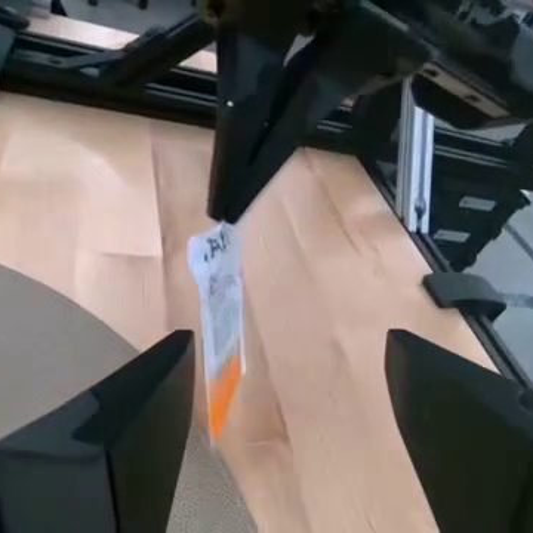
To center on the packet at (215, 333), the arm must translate left.
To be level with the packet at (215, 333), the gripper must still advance 48 mm.
